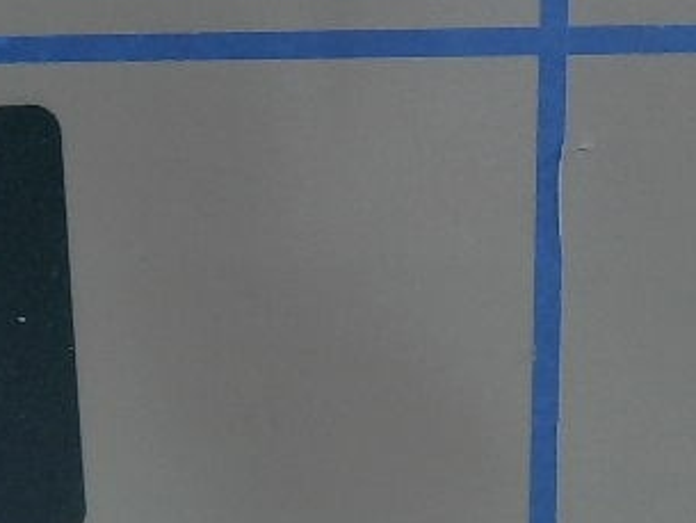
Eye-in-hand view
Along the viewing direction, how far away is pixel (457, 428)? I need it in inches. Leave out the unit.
15.5
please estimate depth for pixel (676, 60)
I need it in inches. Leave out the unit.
14.9
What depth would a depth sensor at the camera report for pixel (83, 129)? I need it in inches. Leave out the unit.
15.2
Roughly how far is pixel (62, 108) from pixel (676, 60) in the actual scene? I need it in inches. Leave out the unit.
8.8
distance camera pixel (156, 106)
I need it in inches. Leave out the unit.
15.1
